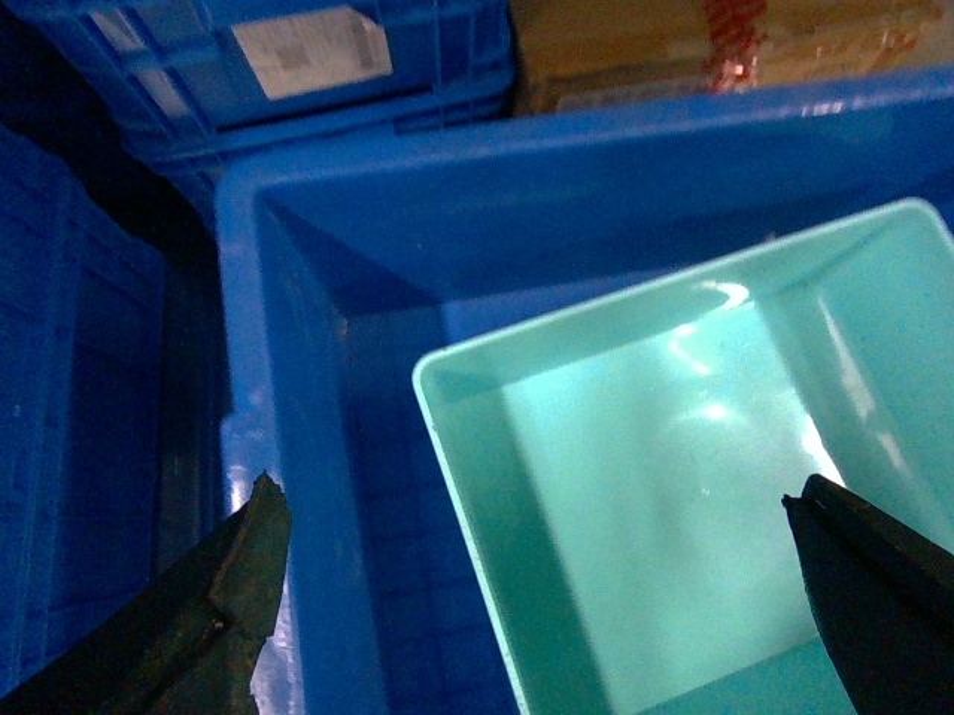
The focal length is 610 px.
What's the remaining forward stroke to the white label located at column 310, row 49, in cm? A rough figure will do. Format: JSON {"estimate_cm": 39}
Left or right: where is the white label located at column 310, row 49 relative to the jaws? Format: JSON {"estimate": "left"}
